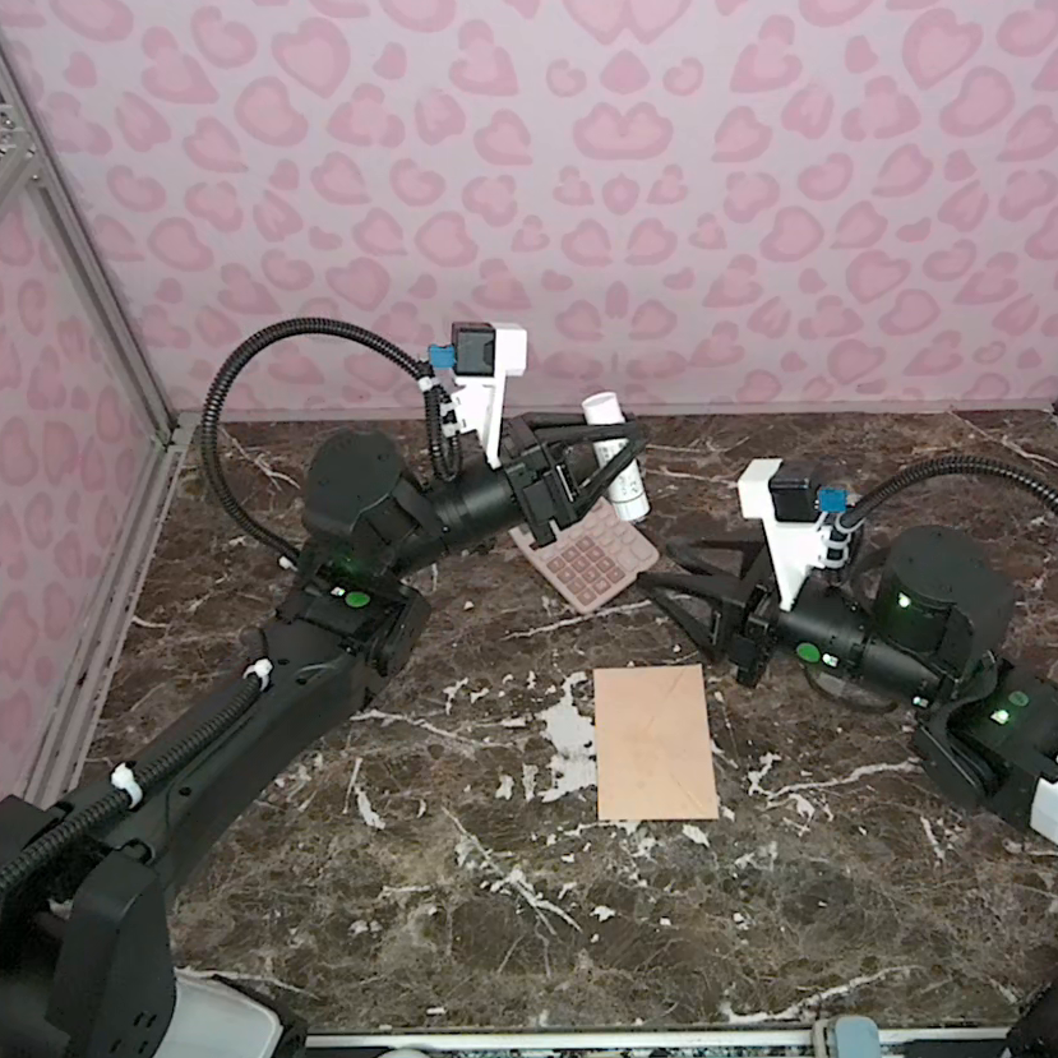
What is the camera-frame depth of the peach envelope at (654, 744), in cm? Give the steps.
Actual size: about 11.2 cm
Opposite edges: (597, 747), (712, 741)
Size in pixels = sqrt((712 - 597)^2 + (747 - 741)^2) = 115 px
Focal length: about 960 px
Depth = focal length * actual size / size in pixels = 960 * 11.2 / 115 = 93.5 cm
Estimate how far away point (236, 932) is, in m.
0.836
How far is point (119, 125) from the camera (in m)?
0.971
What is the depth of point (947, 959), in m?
0.814
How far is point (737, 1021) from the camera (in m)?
0.788
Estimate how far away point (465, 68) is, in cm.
93.8
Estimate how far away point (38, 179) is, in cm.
97.6
